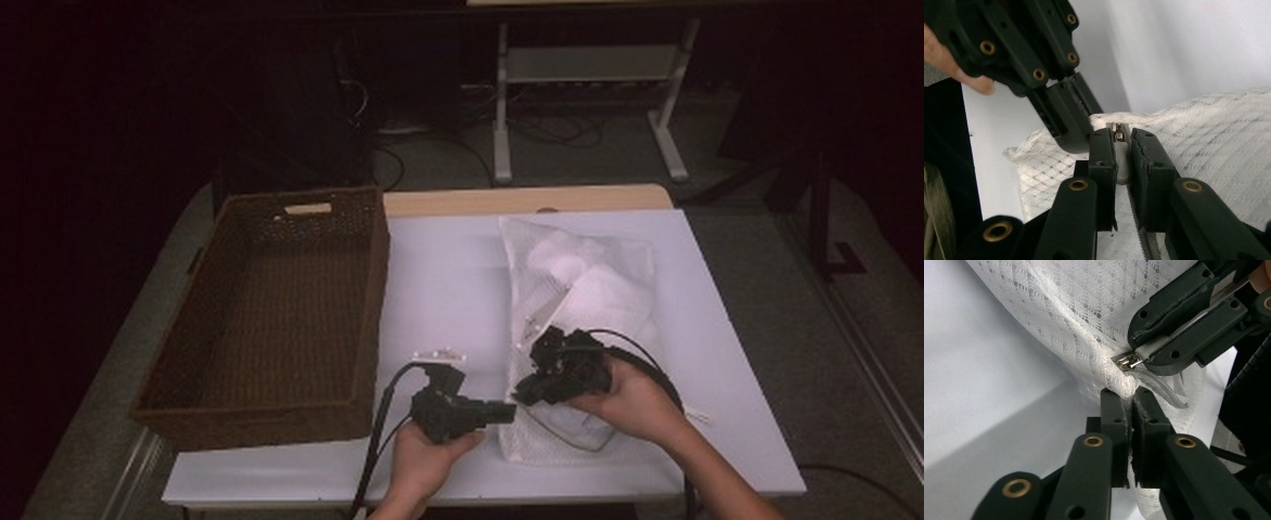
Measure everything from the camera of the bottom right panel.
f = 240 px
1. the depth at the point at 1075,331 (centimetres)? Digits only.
9.7
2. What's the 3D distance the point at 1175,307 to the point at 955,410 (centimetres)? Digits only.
11.1
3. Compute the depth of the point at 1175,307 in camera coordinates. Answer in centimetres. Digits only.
11.3
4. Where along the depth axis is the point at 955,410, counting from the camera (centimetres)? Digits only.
10.2
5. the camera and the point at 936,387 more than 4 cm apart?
Yes
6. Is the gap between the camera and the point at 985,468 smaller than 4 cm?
No
